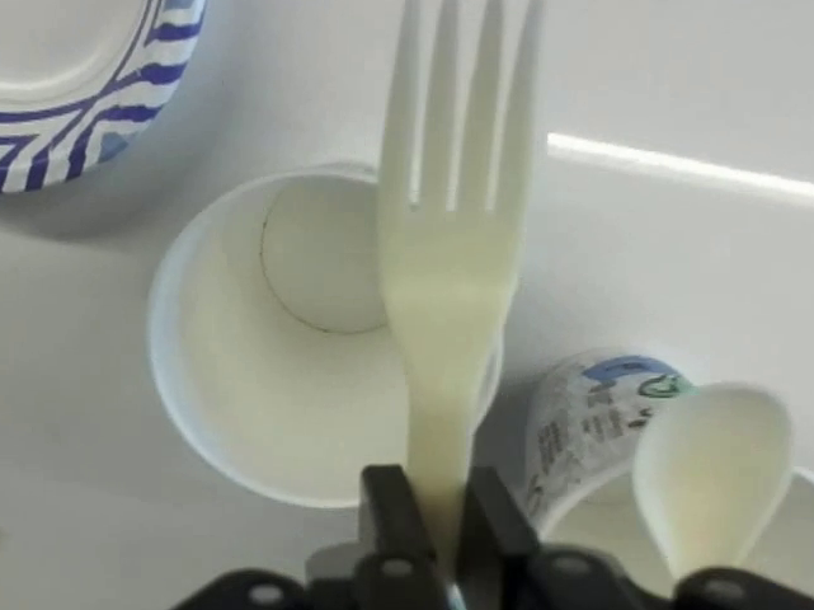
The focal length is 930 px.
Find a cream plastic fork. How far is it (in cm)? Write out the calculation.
Pixel: (452, 259)
Endpoints: (376, 268), (516, 287)
Size in pixels = √((516 - 376)² + (287 - 268)²) = 141 px
Real size ≈ 2.4 cm
Distance = focal length · real size / size in pixels = 930 · 2.4 / 141 = 15.8 cm
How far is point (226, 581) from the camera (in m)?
0.123
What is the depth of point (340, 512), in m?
0.373
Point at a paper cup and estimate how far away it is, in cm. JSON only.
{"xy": [263, 394], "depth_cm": 26.9}
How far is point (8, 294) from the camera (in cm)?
35.6
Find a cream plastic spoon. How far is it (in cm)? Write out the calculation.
Pixel: (714, 463)
Endpoints: (634, 496), (791, 459)
Size in pixels = √((791 - 634)² + (496 - 459)²) = 161 px
Real size ≈ 3.5 cm
Distance = focal length · real size / size in pixels = 930 · 3.5 / 161 = 20.2 cm
